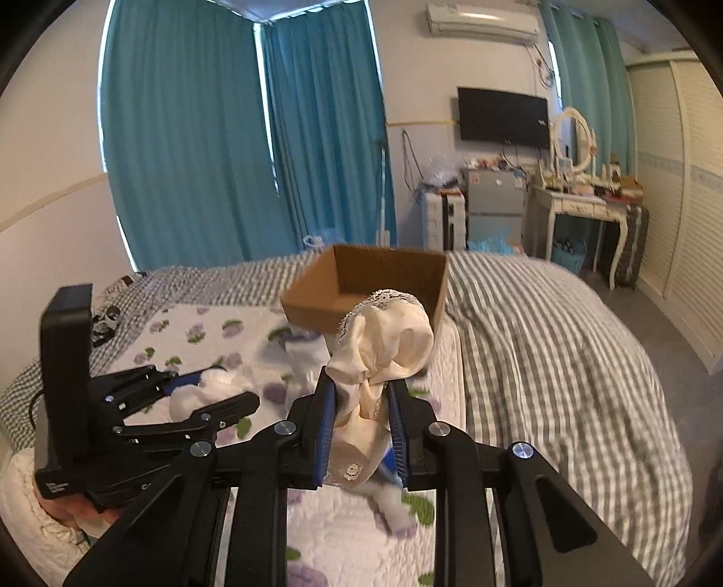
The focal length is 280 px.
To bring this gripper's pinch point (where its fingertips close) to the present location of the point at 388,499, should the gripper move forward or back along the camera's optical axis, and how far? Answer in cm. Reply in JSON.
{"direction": "forward", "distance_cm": 11.0}

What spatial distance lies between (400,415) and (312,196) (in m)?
2.364

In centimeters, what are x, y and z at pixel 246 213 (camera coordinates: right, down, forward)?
(-77.3, -60.4, 171.1)

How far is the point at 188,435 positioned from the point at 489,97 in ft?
7.370

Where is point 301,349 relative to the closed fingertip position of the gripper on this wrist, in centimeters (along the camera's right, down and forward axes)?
(-7.0, 1.7, 18.5)

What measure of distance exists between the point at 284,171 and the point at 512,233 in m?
1.819

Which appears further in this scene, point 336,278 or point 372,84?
point 372,84

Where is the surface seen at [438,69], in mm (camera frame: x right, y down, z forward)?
(574, -1715, 1450)

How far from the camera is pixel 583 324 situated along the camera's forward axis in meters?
0.360

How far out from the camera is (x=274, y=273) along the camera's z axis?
0.686 metres

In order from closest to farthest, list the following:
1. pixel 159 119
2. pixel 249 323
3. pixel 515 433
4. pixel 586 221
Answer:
pixel 515 433 → pixel 249 323 → pixel 159 119 → pixel 586 221

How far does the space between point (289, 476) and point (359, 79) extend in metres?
2.387

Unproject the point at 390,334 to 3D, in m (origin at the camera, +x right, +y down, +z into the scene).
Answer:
(0.011, 0.012, 0.107)

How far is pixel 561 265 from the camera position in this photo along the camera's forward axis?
5.191ft

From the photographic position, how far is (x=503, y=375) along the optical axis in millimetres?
338

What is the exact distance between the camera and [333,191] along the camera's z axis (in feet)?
7.112

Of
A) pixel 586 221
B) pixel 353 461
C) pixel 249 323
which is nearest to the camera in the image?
pixel 353 461

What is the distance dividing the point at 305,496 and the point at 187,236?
1420 millimetres

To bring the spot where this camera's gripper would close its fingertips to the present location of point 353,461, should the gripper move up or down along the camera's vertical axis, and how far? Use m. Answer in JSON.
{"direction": "down", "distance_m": 0.028}

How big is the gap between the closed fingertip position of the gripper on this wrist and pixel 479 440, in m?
0.251

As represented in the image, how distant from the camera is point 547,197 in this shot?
1468mm

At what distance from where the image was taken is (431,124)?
1700 millimetres

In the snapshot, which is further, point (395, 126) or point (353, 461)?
point (395, 126)

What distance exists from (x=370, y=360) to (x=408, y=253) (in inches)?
15.28

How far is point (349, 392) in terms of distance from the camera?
4.09 inches

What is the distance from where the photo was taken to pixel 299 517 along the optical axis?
219mm
